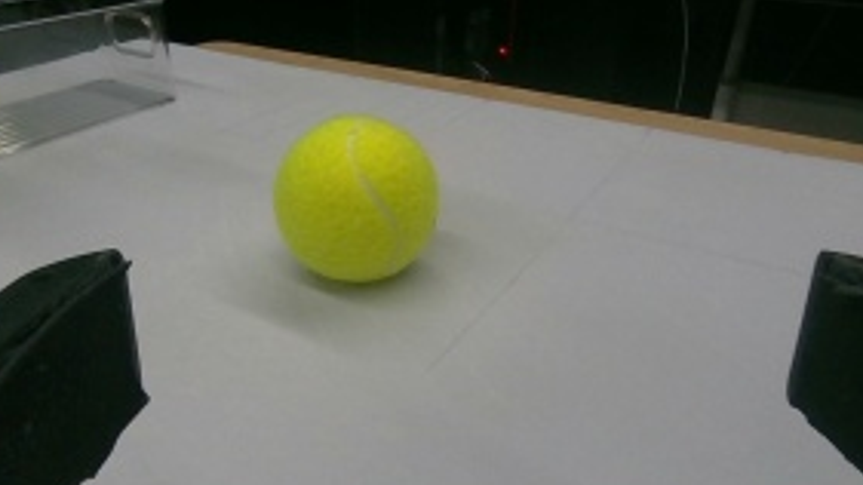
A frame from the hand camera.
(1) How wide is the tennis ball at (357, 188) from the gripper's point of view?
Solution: Roughly 6.2 cm.
